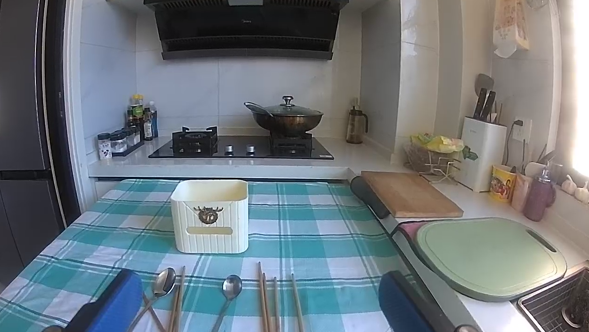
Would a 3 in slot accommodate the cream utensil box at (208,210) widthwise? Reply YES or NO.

NO.

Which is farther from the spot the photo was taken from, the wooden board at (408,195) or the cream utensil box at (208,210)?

The wooden board.

